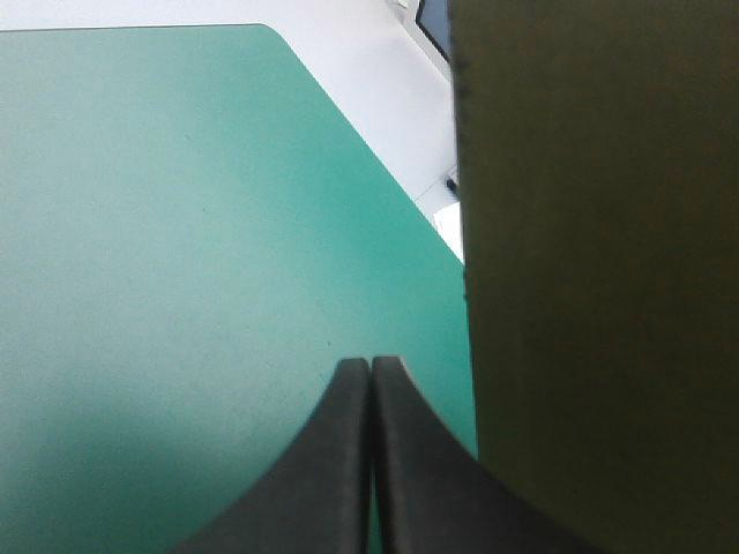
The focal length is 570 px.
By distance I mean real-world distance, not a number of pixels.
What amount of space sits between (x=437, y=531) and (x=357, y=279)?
1.865ft

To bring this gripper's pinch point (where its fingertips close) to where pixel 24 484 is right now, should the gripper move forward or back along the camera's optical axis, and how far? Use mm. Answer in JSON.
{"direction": "forward", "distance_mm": 204}

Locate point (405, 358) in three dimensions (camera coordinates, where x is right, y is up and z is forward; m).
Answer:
(0.044, -0.117, 0.609)

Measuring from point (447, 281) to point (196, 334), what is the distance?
39.0 cm

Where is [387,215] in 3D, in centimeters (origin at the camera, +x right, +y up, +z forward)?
(2.9, 4.4, 74.9)

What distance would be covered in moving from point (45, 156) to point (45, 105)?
0.183 ft

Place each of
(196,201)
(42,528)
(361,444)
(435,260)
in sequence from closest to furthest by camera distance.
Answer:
(361,444)
(42,528)
(196,201)
(435,260)

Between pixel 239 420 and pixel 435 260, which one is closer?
pixel 239 420

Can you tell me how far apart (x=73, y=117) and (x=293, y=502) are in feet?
1.66

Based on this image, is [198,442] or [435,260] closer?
[198,442]

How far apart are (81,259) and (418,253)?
0.43 meters

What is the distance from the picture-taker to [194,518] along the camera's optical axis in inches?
14.74

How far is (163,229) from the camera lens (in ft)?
1.60

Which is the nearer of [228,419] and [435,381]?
[228,419]

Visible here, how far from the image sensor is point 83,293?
40.9cm

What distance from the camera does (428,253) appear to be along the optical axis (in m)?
0.77

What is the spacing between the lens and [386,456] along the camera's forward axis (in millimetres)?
82

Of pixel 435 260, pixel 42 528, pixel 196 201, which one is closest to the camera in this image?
pixel 42 528

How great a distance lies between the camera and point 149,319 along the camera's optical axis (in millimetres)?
432

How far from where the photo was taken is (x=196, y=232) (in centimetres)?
51.1

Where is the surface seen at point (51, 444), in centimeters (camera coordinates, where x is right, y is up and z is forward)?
(-18.7, -11.7, 34.4)

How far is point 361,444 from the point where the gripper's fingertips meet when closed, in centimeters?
3.2

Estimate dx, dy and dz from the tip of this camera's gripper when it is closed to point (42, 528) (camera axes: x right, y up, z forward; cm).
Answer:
(-18.0, -12.3, 19.8)

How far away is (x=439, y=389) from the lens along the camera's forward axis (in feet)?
2.03

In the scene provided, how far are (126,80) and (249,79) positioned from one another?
7.08 inches

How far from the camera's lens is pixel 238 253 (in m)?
0.53

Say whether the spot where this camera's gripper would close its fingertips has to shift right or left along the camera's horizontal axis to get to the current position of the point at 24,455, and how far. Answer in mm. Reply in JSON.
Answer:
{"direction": "left", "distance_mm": 197}
